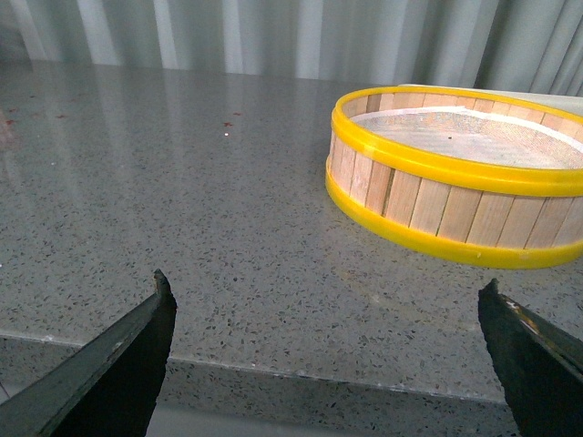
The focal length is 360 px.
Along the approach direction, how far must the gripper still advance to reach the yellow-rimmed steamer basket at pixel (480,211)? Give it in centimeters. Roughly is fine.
11

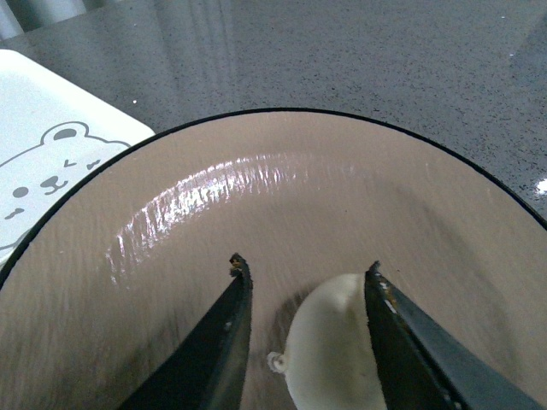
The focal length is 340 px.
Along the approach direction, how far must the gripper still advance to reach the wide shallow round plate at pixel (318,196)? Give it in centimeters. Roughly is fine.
8

